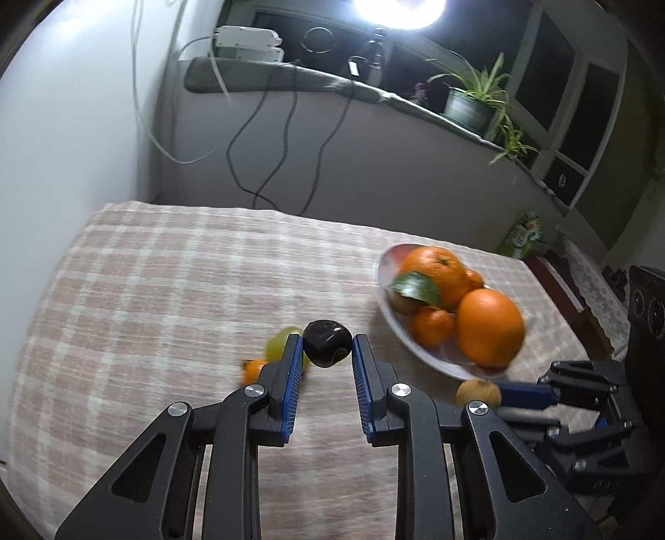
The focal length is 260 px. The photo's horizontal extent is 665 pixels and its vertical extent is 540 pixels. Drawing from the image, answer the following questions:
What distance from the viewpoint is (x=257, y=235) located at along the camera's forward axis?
272 millimetres

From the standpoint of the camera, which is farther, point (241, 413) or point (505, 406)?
point (505, 406)

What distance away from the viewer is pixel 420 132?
1.700 feet

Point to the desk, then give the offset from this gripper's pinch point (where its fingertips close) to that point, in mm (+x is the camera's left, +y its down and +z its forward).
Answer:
[166, 283], offset (141, -29, 63)

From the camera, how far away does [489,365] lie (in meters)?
0.177

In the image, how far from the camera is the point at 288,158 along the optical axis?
1.661 feet

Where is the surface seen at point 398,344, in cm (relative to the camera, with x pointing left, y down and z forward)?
(-6.4, 6.2, 22.0)

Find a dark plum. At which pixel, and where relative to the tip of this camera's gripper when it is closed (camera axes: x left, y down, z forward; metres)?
[327,342], offset (0.000, -0.004, -0.015)

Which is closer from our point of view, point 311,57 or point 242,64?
point 242,64

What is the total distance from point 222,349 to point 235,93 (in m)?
0.473

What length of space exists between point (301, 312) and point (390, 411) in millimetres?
150

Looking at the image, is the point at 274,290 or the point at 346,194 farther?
the point at 346,194

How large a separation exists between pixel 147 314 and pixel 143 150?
394mm

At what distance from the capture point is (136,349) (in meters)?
0.143

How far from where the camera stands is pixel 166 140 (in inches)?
16.52

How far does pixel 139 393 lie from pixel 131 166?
405 millimetres

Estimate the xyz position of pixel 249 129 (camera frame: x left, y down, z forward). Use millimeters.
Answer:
(157, -296, 439)

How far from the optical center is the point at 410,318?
213 mm

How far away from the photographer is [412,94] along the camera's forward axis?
3.393 ft
